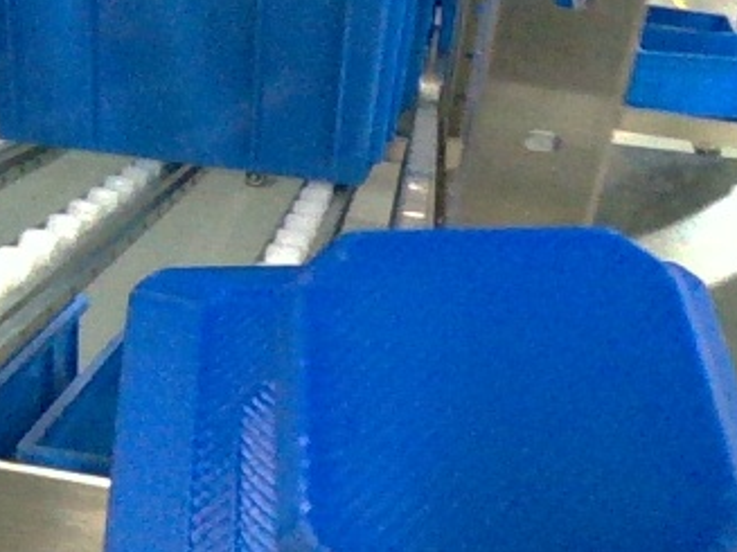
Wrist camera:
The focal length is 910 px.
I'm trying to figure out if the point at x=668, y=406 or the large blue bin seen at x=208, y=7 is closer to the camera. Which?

point at x=668, y=406

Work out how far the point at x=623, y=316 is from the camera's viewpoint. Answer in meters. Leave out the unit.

0.066

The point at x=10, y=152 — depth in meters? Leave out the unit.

0.779

